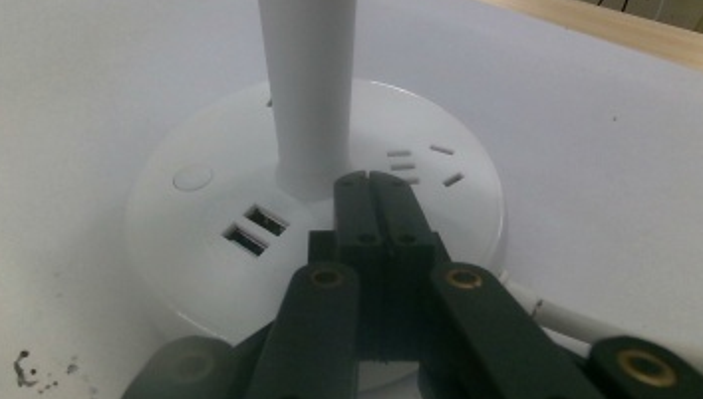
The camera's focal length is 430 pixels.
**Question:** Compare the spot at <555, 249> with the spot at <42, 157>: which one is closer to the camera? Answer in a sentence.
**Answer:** The spot at <555, 249> is closer to the camera.

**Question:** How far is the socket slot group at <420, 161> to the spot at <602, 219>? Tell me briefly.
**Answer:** Straight line: 3 in.

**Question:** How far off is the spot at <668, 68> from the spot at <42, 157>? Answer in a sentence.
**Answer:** The distance is about 12 in.

